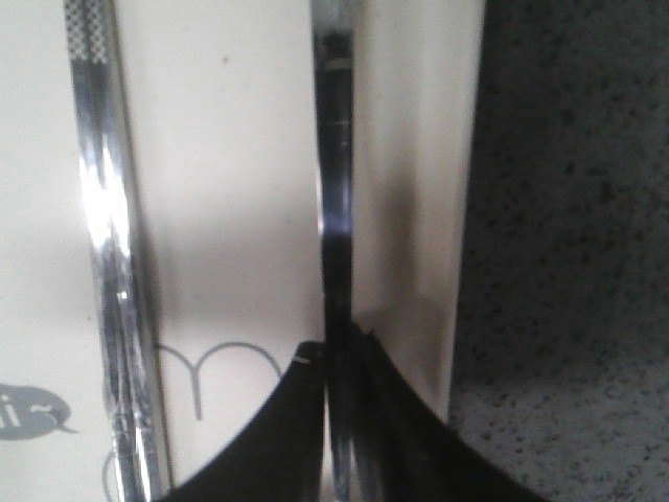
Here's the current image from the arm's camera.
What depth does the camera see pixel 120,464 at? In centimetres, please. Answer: Maybe 14.1cm.
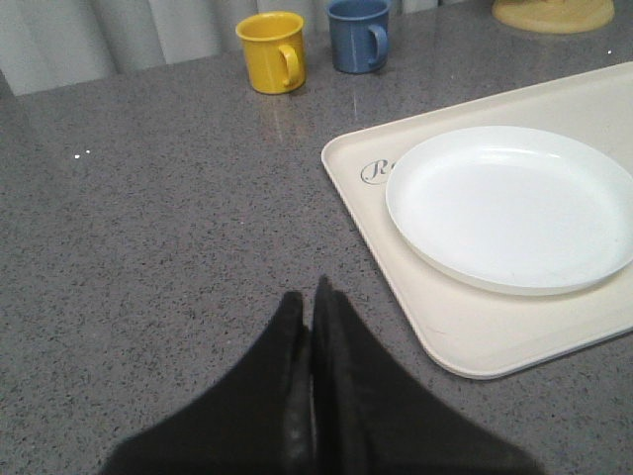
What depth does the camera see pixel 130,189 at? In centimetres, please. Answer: Maybe 45.8cm.
